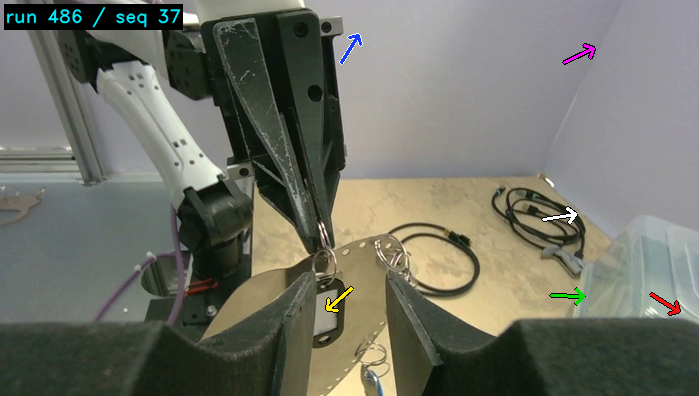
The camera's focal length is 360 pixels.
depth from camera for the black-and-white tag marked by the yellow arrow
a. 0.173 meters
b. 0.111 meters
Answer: a
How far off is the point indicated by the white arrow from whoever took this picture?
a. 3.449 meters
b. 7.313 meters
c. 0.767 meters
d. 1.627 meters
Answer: c
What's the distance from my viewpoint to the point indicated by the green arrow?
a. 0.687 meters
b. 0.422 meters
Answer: b
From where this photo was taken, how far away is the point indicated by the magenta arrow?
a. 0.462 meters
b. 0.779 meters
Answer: b
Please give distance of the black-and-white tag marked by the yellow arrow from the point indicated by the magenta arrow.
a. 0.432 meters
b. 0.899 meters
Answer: b
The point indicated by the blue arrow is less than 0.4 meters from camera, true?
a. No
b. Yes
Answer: a
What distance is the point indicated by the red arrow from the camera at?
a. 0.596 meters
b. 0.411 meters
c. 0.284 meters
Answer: c
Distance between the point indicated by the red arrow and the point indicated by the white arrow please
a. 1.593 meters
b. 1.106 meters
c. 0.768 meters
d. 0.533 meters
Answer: d
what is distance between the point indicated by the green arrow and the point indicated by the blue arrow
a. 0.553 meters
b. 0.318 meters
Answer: a
